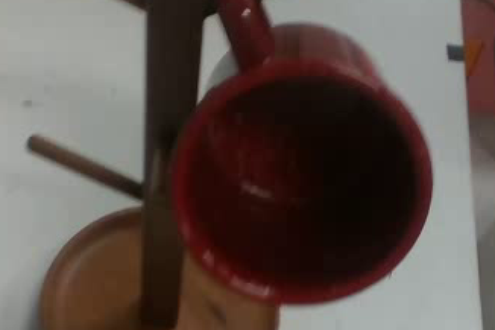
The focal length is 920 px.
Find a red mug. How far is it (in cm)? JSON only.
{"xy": [302, 172], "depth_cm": 43.5}
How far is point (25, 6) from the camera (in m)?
0.72
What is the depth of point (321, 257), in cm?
39.2
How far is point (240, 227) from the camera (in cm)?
40.7
